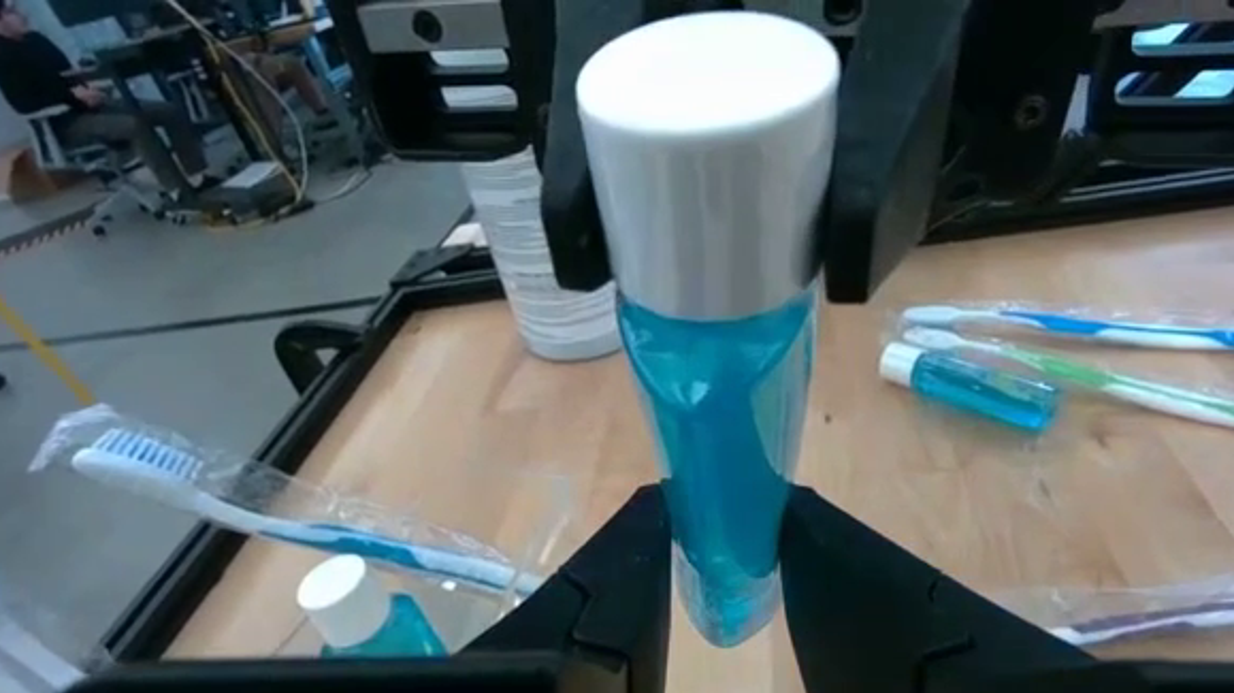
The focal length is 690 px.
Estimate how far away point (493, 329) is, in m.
0.536
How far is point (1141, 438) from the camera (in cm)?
32.3
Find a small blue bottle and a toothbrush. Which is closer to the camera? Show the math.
Small blue bottle: pixel (975, 387), depth ≈ 35.3 cm
Toothbrush: pixel (131, 459), depth ≈ 20.6 cm
Depths: 20.6 < 35.3
Answer: toothbrush
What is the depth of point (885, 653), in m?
0.066
